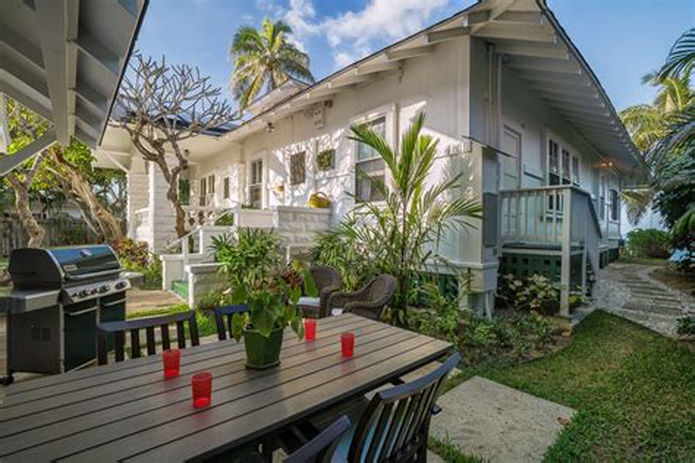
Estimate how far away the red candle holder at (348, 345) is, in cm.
180.3
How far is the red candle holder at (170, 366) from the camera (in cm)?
154.5
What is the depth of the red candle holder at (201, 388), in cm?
129.0
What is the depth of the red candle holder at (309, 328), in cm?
207.3
